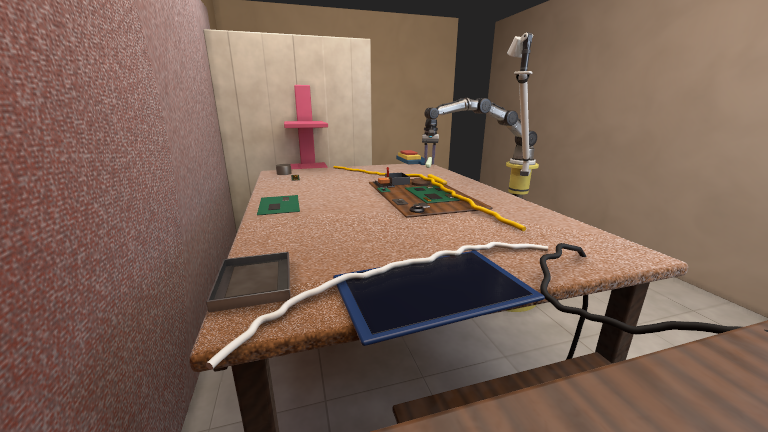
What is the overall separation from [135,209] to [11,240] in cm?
48.3

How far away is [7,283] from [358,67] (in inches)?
95.94

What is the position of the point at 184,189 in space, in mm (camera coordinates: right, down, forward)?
(-956, -127, 1521)

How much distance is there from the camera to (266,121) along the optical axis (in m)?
2.495

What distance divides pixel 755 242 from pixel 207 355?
2887 millimetres

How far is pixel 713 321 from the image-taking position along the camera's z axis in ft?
6.112

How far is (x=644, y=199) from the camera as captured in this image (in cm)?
249.5

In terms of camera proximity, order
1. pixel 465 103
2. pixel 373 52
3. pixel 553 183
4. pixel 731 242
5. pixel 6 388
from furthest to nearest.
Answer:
pixel 373 52
pixel 553 183
pixel 731 242
pixel 465 103
pixel 6 388

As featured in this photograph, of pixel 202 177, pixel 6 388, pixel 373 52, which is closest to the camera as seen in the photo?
pixel 6 388

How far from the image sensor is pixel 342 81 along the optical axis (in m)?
2.559

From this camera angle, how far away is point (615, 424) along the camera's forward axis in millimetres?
361

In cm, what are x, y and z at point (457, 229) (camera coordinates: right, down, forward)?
(27.9, 5.1, 120.7)

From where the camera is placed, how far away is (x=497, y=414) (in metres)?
0.373

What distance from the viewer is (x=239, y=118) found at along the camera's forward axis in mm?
2435

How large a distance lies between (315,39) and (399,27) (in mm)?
1669

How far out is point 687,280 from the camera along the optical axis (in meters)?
2.267

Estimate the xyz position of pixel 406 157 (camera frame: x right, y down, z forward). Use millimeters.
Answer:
(182, -472, 2563)

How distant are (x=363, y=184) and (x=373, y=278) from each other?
1.128 metres

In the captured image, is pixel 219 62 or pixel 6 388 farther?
pixel 219 62

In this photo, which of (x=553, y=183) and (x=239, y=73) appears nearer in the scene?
(x=239, y=73)

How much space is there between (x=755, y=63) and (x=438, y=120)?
2754 millimetres

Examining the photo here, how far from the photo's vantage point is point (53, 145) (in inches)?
27.67

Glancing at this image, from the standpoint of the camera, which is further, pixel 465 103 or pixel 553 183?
pixel 553 183
